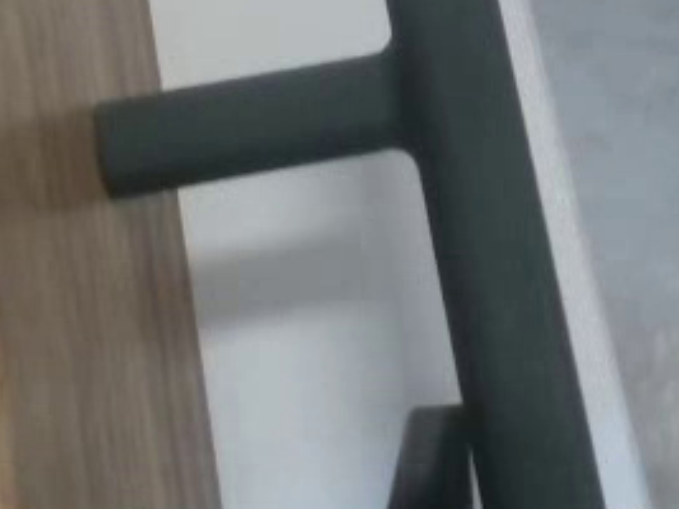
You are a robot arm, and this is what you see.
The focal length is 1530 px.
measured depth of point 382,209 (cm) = 27.2
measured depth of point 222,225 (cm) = 27.5
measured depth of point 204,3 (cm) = 28.5
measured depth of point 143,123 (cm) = 19.2
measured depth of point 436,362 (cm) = 26.5
